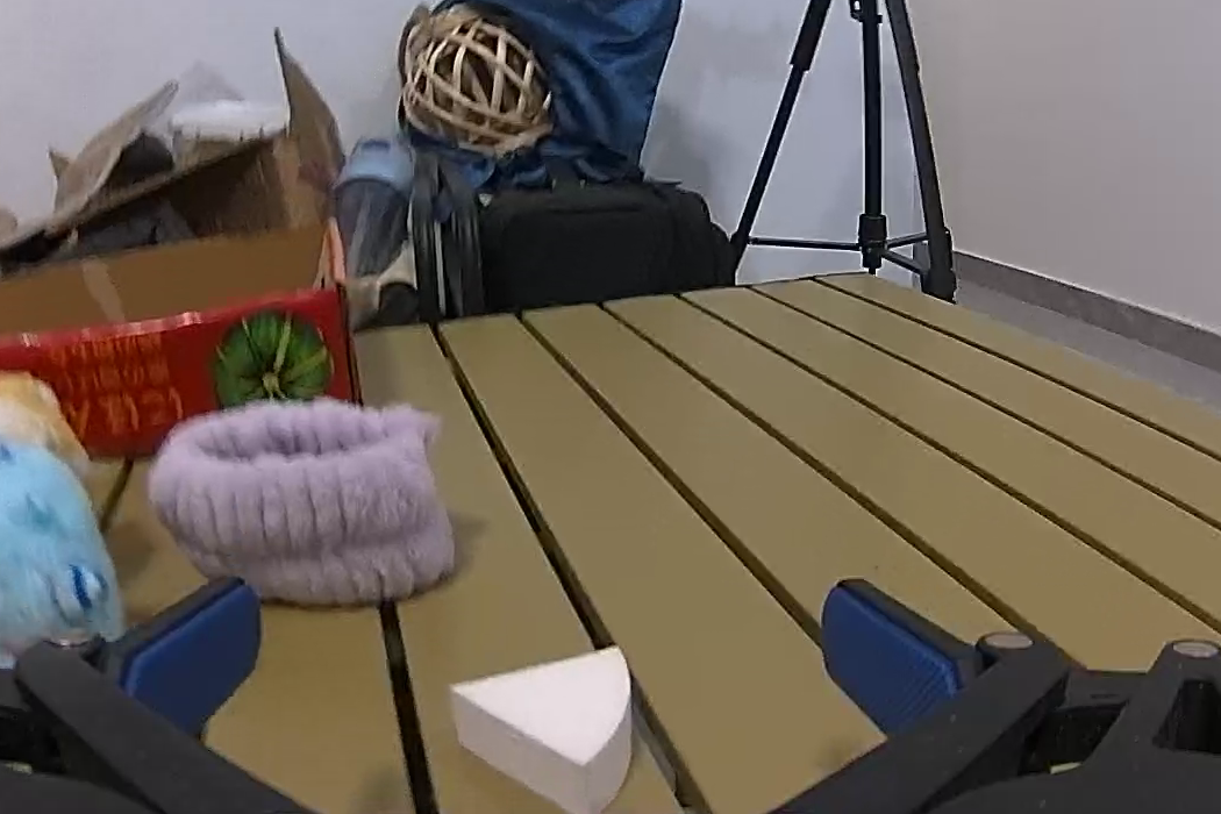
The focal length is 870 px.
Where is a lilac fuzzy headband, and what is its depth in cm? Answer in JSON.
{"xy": [313, 500], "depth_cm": 24.9}
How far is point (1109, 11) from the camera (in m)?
1.73
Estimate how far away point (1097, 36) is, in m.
1.80
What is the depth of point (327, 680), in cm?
23.2
